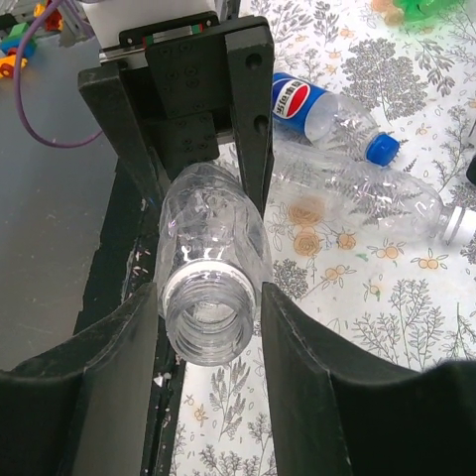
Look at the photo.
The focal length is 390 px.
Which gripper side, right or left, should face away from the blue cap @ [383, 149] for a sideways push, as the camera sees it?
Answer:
left
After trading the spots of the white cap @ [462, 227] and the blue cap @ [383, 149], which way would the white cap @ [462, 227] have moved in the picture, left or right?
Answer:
left
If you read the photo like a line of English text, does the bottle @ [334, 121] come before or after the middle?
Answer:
after
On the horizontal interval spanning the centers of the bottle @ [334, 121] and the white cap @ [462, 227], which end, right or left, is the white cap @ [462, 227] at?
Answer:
right
